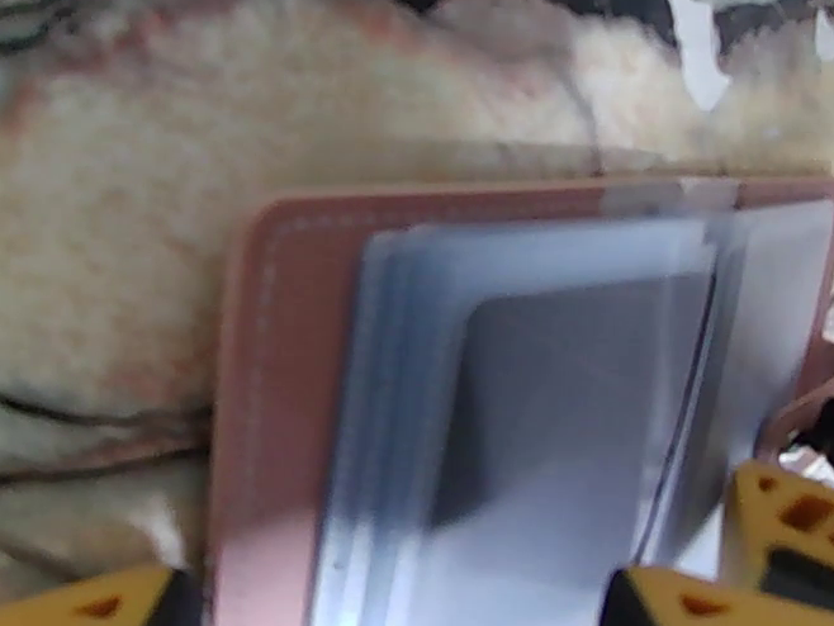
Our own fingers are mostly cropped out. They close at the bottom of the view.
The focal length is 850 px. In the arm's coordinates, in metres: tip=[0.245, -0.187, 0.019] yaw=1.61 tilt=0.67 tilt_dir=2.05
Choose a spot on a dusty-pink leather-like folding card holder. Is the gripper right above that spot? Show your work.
Dusty-pink leather-like folding card holder: pixel (293, 265)
Spot straight below the gripper: (329, 553)
Gap right in the image ≈ -0.003 m
Gap up in the image ≈ 0.038 m
Image right, in the arm's axes = (cos(yaw), sin(yaw)) = (cos(1.61), sin(1.61)) = (-0.039, 0.999)
Image up, in the arm's axes = (-sin(yaw), cos(yaw)) = (-0.999, -0.039)
Move = gap right × image right + gap up × image up = -0.003 × (-0.039, 0.999) + 0.038 × (-0.999, -0.039) = (-0.038, -0.004) m
Goal = tip + move = (0.245, -0.187) + (-0.038, -0.004) = (0.207, -0.191) m
Length of the move = √((-0.038)² + (-0.004)²) = 0.038 m
Lined up (within 0.02 m)? 0.038 ≥ 0.02, so no
